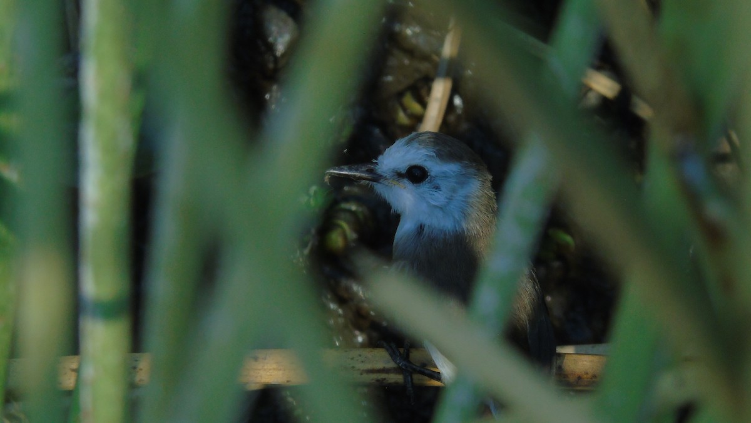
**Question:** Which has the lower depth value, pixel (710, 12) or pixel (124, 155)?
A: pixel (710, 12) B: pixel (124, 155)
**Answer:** A

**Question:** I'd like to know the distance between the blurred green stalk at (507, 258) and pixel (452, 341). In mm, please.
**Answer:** 26 millimeters

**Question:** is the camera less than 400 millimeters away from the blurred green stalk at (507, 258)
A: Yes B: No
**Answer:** A

